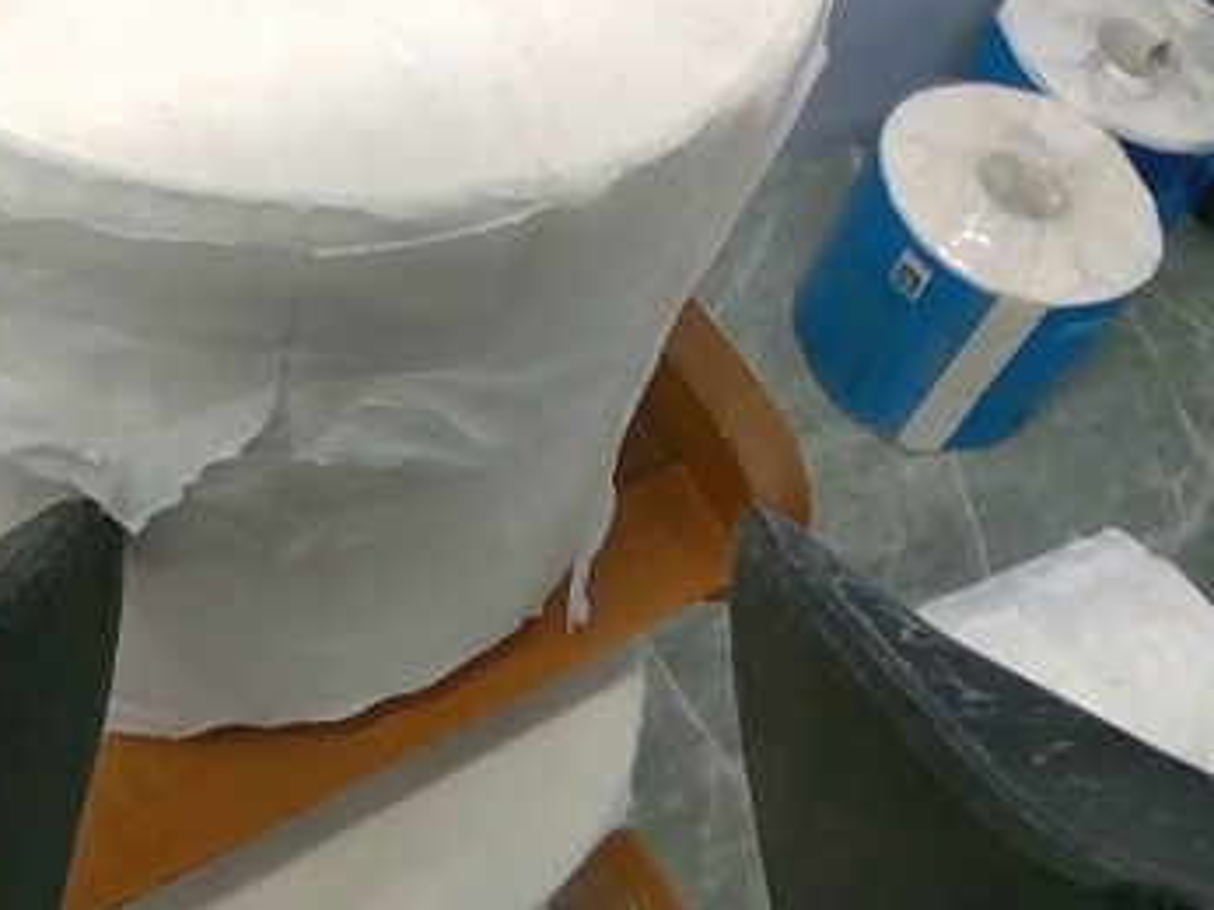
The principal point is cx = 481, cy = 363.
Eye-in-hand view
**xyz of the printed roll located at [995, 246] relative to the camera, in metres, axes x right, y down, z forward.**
(0.184, -0.042, 0.541)

